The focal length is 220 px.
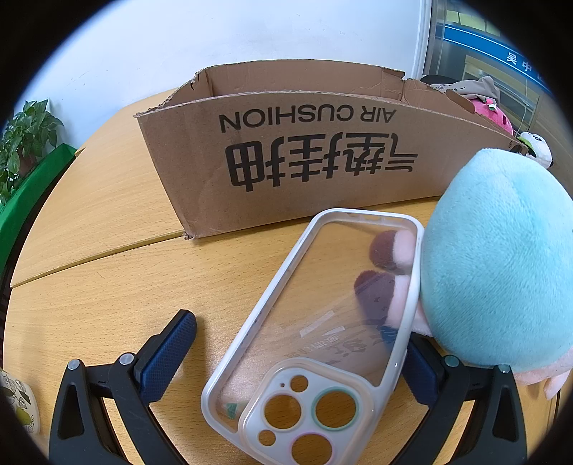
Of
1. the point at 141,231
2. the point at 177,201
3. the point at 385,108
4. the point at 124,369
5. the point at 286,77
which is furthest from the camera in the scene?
the point at 286,77

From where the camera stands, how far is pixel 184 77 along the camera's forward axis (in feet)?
1.749

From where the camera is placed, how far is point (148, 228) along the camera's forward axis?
16.1cm

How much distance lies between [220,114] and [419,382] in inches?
5.82

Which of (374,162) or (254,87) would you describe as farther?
(254,87)

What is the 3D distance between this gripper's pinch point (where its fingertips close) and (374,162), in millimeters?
110

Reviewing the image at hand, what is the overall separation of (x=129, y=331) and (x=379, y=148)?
0.209 metres

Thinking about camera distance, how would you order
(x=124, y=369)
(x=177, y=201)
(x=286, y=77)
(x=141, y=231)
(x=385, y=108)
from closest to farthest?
(x=124, y=369) < (x=385, y=108) < (x=177, y=201) < (x=141, y=231) < (x=286, y=77)

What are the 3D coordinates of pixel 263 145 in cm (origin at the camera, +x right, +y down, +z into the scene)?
(-1.3, -5.4, 10.8)

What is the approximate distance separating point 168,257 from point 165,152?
0.082 m

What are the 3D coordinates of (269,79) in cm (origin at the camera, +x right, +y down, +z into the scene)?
(-3.1, -27.7, 28.5)

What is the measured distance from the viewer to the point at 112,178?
0.202 m

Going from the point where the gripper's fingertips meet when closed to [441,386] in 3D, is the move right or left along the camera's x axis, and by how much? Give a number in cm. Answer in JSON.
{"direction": "right", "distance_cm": 5.6}

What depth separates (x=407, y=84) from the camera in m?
0.320

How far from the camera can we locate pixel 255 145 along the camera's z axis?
107 mm

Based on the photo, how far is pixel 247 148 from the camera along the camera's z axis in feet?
0.353

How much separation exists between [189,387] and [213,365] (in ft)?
0.069

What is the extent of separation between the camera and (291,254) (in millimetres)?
143

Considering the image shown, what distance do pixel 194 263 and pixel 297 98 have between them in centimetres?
12.4

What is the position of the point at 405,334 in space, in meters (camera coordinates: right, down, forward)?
(0.052, 0.039, 0.083)

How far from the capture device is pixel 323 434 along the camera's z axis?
0.069 meters

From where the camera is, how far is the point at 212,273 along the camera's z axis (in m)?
0.143

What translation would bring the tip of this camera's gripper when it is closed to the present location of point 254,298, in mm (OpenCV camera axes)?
(-21, -3, 3)

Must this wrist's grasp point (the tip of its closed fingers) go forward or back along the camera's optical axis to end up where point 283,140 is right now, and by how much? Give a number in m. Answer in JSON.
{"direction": "back", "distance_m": 0.022}

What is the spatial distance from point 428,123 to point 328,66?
29.0cm

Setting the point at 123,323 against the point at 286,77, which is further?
the point at 286,77

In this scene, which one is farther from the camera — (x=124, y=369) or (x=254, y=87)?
(x=254, y=87)
